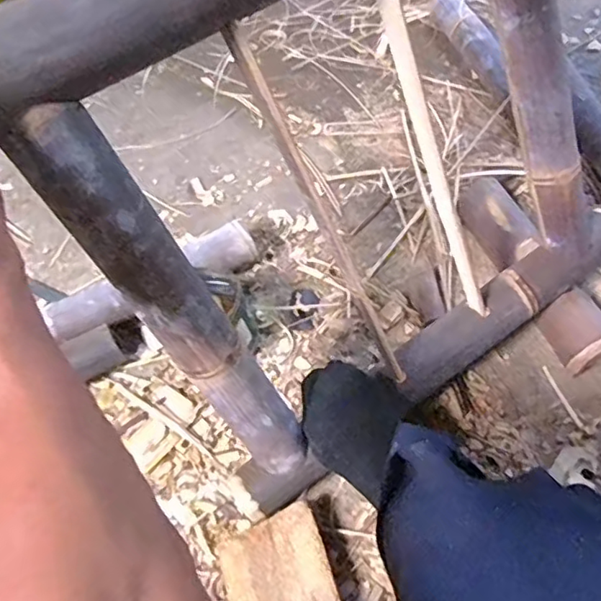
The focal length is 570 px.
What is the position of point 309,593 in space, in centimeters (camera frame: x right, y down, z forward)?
(1.3, 31.3, 61.6)

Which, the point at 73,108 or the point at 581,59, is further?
the point at 581,59

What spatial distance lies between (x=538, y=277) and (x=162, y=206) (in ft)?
1.924

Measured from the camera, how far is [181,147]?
100.3 centimetres

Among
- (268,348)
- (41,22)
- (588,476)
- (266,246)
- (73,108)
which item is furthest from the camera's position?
(266,246)

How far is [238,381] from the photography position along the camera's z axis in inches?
22.00

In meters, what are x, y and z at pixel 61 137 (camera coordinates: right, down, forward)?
(-0.155, -0.108, 0.389)

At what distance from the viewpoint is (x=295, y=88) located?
1029mm

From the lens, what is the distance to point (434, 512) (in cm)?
40.1

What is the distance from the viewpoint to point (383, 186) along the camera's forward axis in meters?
0.886

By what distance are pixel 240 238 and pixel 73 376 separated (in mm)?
504

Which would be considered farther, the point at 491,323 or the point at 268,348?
the point at 268,348

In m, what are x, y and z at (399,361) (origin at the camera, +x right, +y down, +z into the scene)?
(0.123, 0.074, 0.680)

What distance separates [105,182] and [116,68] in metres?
0.077

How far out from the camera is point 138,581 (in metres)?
0.257

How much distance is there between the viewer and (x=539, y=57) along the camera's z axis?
1.820 feet

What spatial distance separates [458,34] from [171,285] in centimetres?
79.6

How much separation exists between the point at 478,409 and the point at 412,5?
80.3cm

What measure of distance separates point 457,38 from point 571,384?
65.7 centimetres

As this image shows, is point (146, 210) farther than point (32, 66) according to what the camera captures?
Yes

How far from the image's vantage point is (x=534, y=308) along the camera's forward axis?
0.688 metres

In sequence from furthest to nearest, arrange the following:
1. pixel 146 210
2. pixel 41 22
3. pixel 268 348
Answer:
pixel 268 348 > pixel 146 210 > pixel 41 22

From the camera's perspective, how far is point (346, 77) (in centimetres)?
102.9
